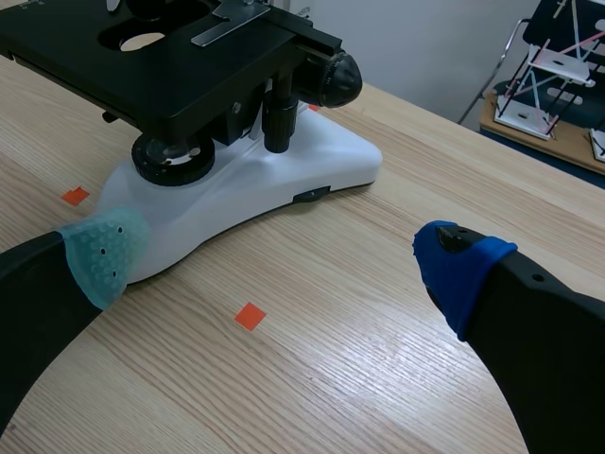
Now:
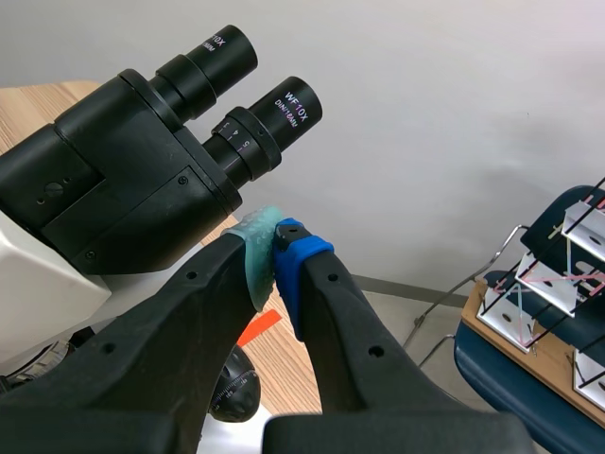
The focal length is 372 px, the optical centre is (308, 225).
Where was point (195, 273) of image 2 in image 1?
on the gripper
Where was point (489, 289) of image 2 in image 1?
[500, 97]
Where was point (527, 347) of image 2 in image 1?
[547, 134]
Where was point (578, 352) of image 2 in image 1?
[593, 130]
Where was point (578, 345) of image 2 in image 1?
[592, 125]
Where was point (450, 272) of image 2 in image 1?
[454, 106]
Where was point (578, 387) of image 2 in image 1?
[599, 155]
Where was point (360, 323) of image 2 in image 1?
on the gripper
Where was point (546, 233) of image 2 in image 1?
[551, 13]
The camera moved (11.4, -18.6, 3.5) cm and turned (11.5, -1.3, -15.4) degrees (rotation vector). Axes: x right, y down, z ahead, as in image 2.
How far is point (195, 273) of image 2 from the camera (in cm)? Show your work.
Match in image 1: it moves with the camera, so can't triangulate
Estimated depth ≈ 9.1 cm
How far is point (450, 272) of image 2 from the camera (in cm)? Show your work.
Match in image 1: (454, 106)
Lens distortion: small
Corrected for the turn = (454, 106) rotated by (-11.5, 1.3, 15.4) degrees = (475, 225)
Shift in y = 225 − 272 = -47 px
Pixels from centre = 225 − 225 = 0 px
Depth = (focal length × move down − pixels from centre × move ahead) / shift = (372 × (-18.6) − 0 × 3.5) / (-47) = (-6919.2 − 0) / (-47) = -6919.2 / (-47) = 147.2 cm
